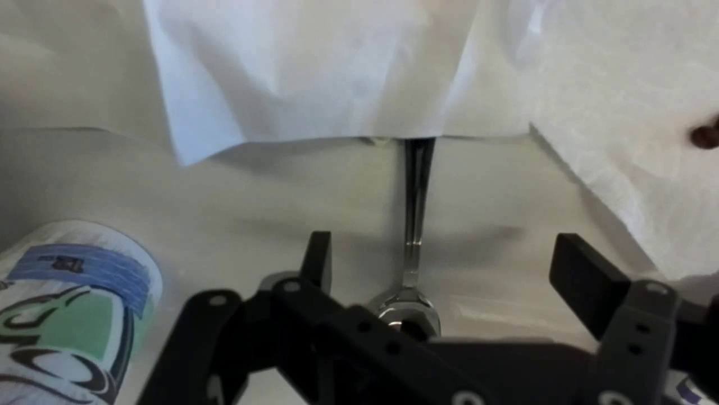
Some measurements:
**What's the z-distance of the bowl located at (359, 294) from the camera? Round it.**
No bowl in this image.

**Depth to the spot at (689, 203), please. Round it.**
16 centimetres.

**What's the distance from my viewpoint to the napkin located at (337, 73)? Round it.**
13 centimetres.

